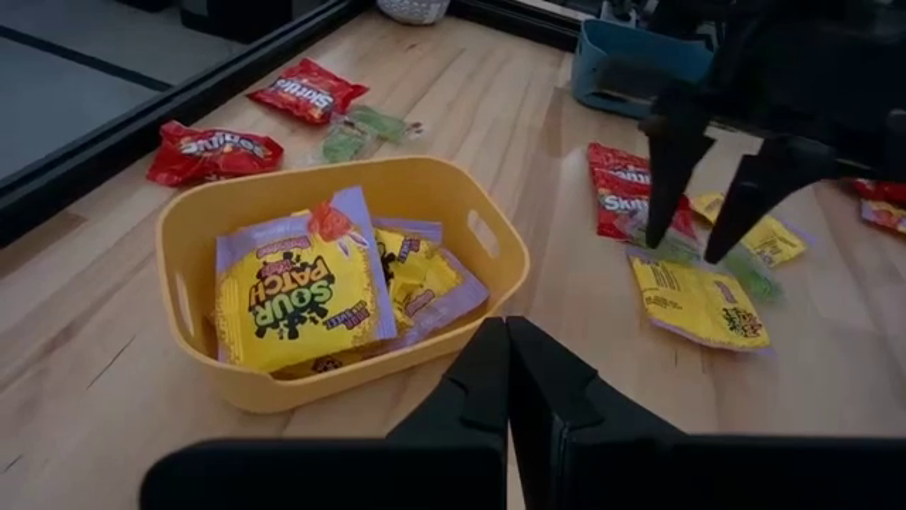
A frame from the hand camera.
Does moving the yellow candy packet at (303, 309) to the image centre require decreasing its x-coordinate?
no
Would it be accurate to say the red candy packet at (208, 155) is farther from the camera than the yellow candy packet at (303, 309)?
yes
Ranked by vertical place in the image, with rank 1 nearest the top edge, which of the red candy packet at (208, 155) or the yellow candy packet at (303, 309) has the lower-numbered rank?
the red candy packet
